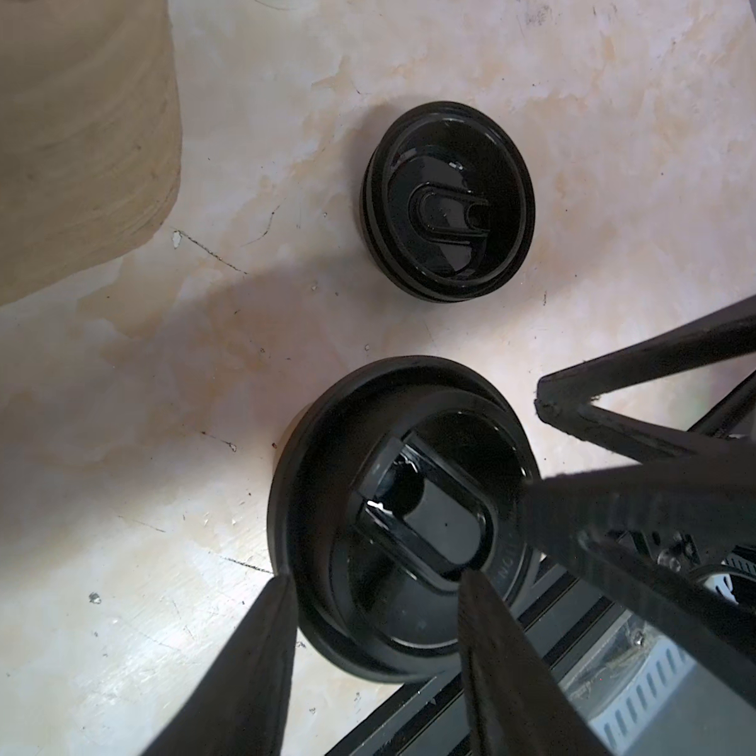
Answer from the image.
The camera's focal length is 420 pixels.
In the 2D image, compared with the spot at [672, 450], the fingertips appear lower.
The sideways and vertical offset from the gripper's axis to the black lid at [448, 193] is 4 cm to the right and 6 cm up.
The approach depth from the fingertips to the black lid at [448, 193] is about 18 cm.
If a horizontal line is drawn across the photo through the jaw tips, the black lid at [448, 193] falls above it.
